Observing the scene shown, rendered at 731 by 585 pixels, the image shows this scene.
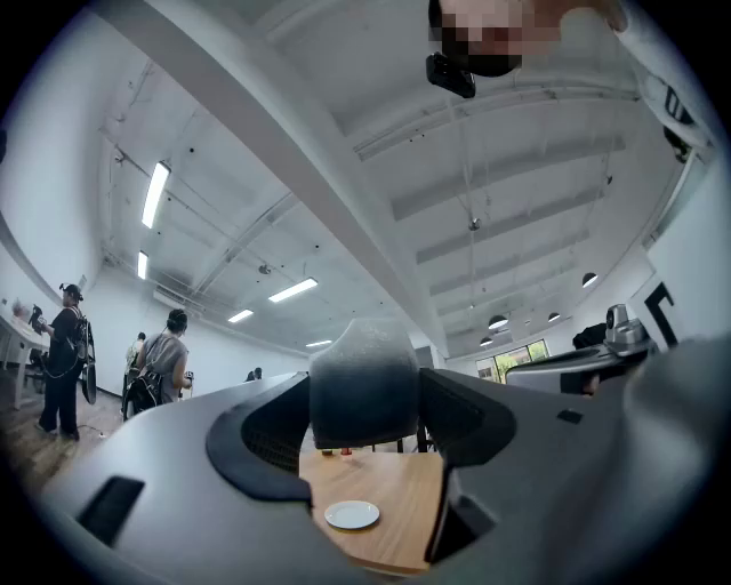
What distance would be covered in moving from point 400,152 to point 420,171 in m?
0.424

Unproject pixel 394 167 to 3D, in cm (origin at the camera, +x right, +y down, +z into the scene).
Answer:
(42.0, -168.7, 206.3)

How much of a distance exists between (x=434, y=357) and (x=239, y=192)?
6.035m

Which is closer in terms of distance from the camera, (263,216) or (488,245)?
(263,216)

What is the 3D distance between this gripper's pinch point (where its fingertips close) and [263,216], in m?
2.824

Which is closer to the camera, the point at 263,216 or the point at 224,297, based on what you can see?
the point at 263,216

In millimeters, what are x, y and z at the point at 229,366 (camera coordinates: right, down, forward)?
(-3936, 2227, 4046)

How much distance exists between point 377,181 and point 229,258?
3157mm

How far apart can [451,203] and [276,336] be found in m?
6.423

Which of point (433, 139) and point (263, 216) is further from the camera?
point (263, 216)

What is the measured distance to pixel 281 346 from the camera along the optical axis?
5.717 metres

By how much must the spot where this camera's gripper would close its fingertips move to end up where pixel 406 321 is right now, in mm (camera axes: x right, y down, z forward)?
(1498, 1081, 5923)

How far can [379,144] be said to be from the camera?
1660 mm

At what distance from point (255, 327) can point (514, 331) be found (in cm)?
959.9

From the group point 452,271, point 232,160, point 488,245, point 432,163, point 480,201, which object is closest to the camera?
point 232,160

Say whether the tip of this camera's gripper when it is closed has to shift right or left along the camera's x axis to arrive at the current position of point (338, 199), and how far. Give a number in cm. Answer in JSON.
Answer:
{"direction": "left", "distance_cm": 16.3}

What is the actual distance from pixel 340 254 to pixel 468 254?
113.74 inches

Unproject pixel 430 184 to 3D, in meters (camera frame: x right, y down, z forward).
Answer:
(0.999, -1.601, 2.287)

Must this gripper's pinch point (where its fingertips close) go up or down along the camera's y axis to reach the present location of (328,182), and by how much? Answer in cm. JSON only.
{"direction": "up", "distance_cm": 67.5}

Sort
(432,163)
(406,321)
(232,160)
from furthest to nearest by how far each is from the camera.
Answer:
(406,321), (432,163), (232,160)

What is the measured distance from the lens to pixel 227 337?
14.156 ft

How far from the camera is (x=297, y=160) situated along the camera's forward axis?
2.493ft

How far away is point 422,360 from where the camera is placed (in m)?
5.105

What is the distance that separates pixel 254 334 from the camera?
5.058 metres

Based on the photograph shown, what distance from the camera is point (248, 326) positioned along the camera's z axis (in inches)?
195.74

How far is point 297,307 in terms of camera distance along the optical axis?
514.1 cm

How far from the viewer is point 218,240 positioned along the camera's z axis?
2.535 m
